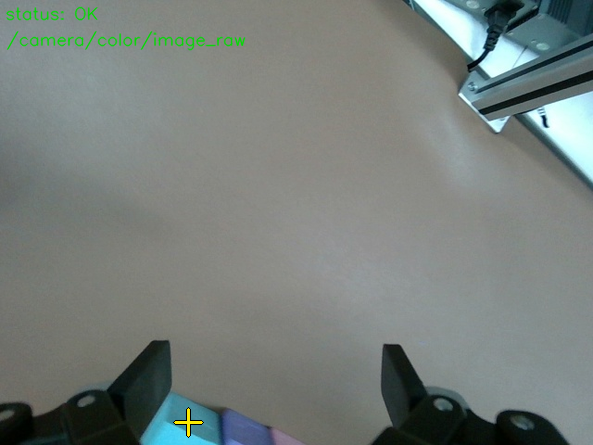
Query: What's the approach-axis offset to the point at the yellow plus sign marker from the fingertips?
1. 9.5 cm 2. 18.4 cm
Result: 2
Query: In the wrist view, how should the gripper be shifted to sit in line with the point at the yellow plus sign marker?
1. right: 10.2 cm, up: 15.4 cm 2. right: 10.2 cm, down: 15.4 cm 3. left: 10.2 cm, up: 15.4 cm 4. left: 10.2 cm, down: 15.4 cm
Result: 4
